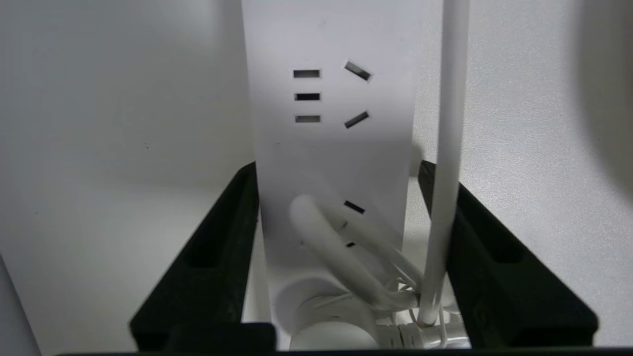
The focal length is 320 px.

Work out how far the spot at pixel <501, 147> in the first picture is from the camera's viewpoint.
12.8 centimeters.
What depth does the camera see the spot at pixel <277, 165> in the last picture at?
10.2 centimeters.
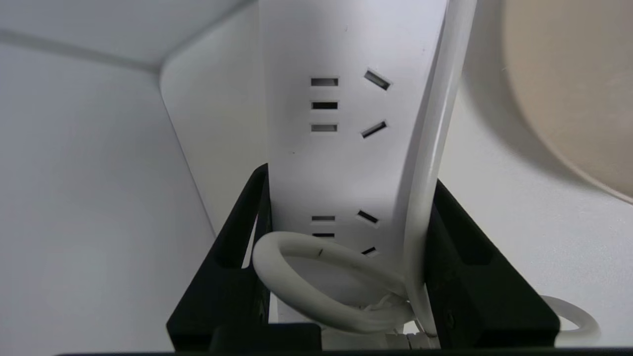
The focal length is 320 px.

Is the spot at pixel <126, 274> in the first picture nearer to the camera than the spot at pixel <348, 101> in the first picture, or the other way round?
The spot at pixel <348, 101> in the first picture.
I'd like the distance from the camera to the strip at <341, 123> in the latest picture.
8.9 centimeters.
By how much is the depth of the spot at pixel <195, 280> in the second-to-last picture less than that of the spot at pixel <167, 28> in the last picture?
17.8 centimeters.
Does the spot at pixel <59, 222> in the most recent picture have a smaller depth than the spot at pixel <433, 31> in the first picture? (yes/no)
No.
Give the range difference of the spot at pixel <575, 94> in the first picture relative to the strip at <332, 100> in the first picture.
2.6 centimeters.
